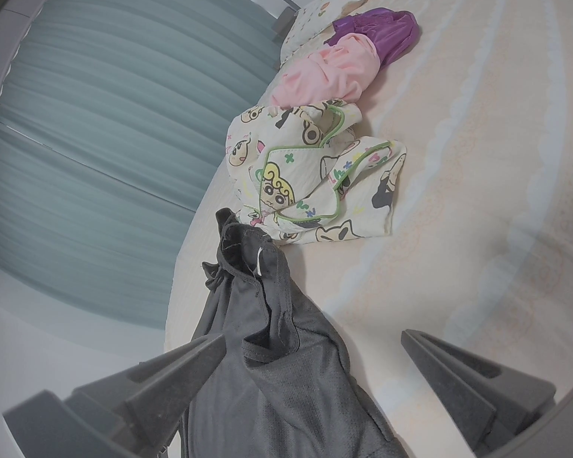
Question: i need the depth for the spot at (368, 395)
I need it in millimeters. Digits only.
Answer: 86

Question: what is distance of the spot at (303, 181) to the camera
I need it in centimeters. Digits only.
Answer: 15.7

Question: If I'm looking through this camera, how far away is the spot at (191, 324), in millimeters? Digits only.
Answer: 447

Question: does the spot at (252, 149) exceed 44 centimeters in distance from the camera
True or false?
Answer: false

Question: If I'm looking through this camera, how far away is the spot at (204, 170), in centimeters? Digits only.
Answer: 148.5

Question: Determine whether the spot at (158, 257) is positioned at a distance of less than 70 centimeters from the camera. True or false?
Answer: false

